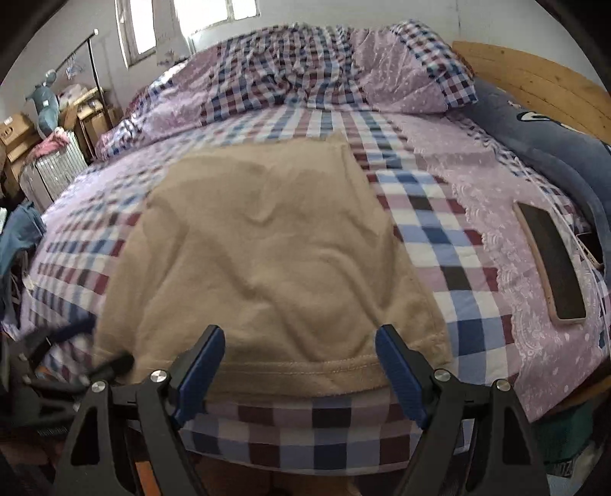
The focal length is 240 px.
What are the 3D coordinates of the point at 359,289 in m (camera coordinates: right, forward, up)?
(0.038, 0.150, -0.016)

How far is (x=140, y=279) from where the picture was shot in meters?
0.173

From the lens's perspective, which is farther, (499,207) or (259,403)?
(499,207)

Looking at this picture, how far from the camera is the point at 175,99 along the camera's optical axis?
633 mm

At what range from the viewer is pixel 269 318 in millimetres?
145

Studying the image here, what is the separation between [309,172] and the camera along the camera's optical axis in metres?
0.230

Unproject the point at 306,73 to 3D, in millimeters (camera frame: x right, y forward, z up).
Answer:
(18, 587, 637)

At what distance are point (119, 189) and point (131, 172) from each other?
9.0 centimetres

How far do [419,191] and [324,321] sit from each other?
0.615 feet

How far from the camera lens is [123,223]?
9.65 inches

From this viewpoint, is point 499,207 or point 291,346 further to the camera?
point 499,207

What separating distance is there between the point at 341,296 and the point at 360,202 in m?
0.092

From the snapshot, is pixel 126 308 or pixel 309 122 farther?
pixel 309 122

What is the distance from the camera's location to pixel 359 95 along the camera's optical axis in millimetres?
563

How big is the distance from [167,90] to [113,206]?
0.749 m

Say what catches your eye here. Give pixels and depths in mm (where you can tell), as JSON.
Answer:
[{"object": "phone", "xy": [550, 263]}, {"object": "long blue plush pillow", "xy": [553, 153]}, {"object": "rumpled checked duvet", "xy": [305, 73], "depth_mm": 588}, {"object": "clothes rack", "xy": [95, 62]}, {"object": "beige garment", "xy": [267, 260], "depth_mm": 174}, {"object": "wooden headboard", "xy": [534, 84]}]

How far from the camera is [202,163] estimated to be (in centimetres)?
26.9

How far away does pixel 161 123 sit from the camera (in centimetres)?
58.3
